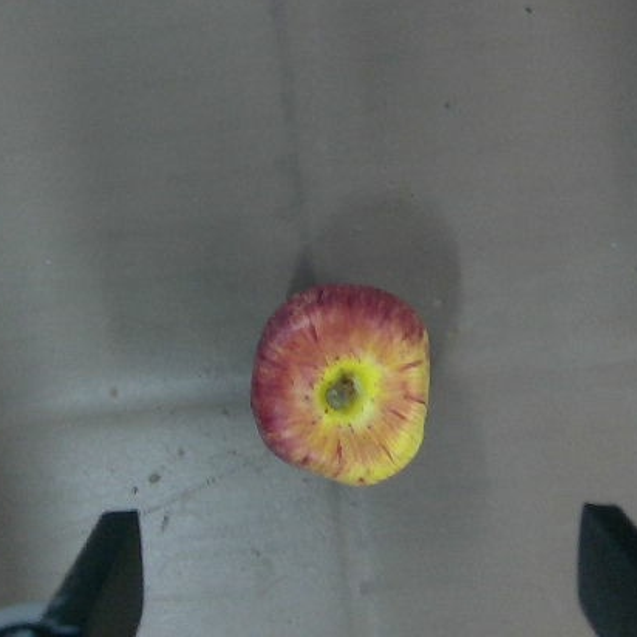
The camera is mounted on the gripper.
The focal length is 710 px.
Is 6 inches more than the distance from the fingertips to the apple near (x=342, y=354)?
yes
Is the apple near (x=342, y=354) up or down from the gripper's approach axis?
up
